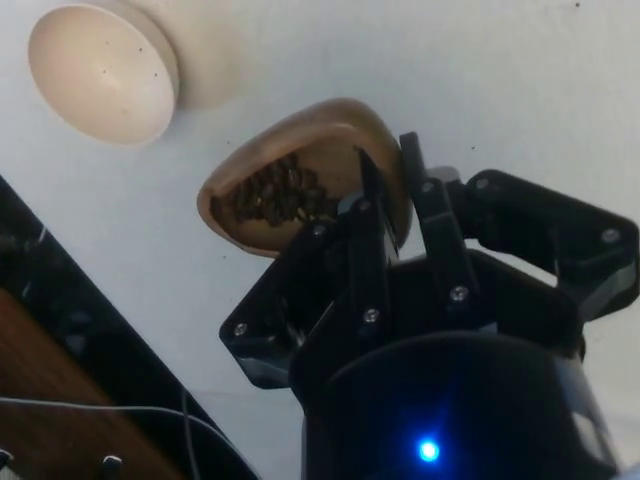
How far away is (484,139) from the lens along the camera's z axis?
0.497 m

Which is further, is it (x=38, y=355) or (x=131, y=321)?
(x=38, y=355)

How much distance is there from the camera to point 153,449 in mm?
1067

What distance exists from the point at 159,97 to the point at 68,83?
0.072m

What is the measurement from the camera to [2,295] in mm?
855

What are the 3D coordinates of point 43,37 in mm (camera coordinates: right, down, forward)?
(-210, -161, 463)

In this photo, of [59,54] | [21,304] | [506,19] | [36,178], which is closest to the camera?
[506,19]

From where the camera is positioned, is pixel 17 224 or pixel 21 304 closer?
pixel 17 224

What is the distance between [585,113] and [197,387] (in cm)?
60.6

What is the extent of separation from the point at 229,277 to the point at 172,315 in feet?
0.382

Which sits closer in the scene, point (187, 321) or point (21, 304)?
point (187, 321)

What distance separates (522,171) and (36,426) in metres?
0.972

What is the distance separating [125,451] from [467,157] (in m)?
0.864

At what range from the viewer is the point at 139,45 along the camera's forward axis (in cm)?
49.3

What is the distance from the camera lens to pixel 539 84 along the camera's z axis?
17.99 inches

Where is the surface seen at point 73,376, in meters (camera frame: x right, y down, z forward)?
(-0.387, 0.196, 0.954)

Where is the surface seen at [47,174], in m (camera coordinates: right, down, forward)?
(-0.281, -0.078, 0.628)

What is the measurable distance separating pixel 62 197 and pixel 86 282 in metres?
0.164

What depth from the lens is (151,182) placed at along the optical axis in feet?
1.985

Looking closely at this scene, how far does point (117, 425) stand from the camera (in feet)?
3.388

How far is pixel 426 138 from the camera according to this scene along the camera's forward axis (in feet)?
1.664

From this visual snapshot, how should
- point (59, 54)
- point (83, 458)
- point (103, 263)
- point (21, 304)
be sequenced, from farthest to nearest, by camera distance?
point (83, 458)
point (21, 304)
point (103, 263)
point (59, 54)

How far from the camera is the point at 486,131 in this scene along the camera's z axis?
1.614 feet
